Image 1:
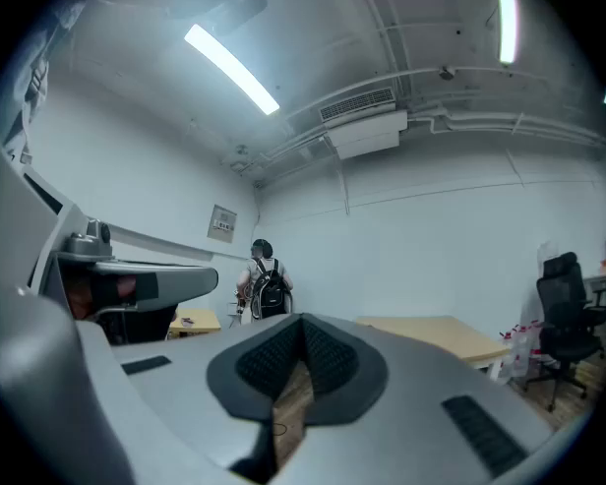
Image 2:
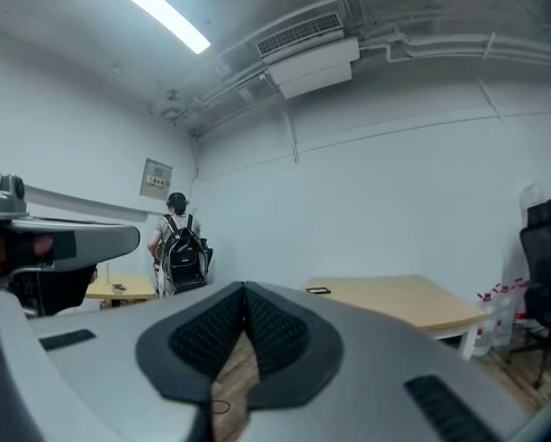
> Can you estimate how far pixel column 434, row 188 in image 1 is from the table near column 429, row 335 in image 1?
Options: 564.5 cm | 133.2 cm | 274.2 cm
133.2 cm
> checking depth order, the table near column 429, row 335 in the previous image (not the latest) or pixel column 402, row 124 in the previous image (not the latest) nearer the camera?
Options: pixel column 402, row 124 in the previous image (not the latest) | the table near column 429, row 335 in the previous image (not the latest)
the table near column 429, row 335 in the previous image (not the latest)
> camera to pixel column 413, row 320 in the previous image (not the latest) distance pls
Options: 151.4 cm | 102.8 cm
102.8 cm
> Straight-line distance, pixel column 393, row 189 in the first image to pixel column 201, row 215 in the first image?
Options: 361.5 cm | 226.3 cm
226.3 cm
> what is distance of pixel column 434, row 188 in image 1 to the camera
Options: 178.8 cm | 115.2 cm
115.2 cm
